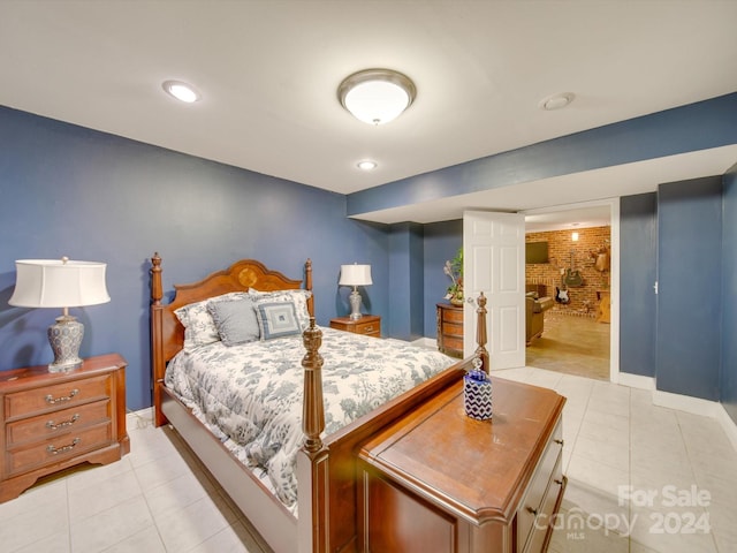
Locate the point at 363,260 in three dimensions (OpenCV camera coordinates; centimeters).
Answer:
(-8, -24, 460)

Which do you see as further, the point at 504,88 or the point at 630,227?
the point at 630,227

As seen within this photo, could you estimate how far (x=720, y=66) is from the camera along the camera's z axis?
5.31ft

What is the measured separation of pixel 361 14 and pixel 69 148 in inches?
95.2

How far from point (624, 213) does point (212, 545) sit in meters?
4.48

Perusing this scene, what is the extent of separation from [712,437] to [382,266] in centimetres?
385

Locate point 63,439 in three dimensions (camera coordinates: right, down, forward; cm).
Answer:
(-191, 102, 187)

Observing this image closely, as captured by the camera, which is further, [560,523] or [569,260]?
[569,260]

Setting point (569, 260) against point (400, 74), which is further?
point (569, 260)

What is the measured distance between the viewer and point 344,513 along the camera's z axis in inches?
45.9

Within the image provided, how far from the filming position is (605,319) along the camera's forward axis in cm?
658

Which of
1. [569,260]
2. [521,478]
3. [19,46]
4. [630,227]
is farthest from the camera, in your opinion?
[569,260]

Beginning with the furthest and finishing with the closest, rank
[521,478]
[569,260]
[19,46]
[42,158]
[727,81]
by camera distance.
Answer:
[569,260] > [42,158] > [727,81] > [19,46] > [521,478]

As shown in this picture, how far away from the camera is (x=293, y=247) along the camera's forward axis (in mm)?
3689

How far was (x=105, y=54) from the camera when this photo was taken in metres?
1.52

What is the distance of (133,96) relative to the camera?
187 cm

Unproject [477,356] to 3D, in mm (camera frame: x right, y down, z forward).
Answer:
(698, 514, 1905)

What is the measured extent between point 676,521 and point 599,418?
1086 mm

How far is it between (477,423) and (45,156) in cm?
332

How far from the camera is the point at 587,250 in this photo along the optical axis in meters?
7.10

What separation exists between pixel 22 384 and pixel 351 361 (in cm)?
193

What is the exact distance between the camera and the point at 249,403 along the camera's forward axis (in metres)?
1.57

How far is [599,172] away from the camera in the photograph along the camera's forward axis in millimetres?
2402
